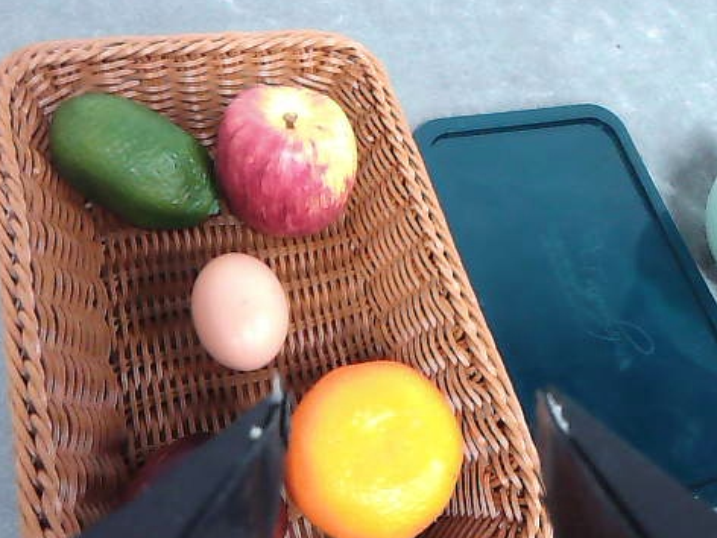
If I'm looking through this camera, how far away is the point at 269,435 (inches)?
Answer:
4.3 in
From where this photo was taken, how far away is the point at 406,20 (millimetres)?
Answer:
495 mm
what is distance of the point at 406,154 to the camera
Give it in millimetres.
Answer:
362 mm
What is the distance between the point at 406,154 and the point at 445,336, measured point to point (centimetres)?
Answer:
10.0 cm
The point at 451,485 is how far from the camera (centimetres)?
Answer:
29.1 cm
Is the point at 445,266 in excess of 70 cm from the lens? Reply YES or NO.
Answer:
NO
